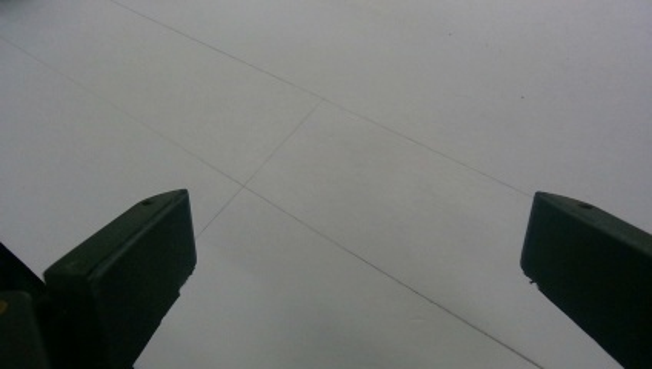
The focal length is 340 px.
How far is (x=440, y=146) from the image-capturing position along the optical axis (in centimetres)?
23.1

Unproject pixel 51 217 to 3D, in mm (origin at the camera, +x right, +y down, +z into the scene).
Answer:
(-172, 21, 208)

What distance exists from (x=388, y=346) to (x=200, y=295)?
0.103 m

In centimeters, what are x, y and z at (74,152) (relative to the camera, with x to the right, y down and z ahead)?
(-17.6, -2.2, 23.3)

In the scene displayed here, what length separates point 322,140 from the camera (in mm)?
235

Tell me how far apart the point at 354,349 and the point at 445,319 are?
0.050 meters

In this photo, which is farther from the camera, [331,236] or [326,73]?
[326,73]

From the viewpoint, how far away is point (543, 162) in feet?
0.732

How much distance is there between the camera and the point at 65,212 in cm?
20.9

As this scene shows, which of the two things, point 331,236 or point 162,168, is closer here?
point 331,236

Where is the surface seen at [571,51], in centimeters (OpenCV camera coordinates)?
(20.8, -11.2, 28.1)

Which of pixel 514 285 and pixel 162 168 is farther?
pixel 162 168

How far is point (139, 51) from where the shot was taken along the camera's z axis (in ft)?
0.950

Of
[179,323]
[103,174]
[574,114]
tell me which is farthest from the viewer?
[574,114]

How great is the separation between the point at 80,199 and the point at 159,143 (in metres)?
0.060

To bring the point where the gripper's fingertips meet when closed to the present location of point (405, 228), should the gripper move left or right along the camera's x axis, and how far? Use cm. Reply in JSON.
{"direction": "right", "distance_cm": 3.9}

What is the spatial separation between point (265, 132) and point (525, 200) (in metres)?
0.177

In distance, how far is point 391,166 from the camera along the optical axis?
22.3 centimetres

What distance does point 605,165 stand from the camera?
221 mm

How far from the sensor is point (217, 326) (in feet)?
0.570

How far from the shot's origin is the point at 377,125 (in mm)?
242

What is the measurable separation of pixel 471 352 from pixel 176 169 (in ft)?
0.675

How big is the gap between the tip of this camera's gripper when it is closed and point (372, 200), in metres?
0.100

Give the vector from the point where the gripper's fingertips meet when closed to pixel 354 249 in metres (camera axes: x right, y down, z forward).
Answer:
(0.008, 0.032, 0.081)

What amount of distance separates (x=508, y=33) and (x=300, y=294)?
0.937 ft

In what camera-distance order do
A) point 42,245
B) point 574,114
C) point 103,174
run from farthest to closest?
point 574,114, point 103,174, point 42,245

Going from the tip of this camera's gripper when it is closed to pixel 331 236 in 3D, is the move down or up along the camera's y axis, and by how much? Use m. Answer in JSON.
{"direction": "down", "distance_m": 0.024}
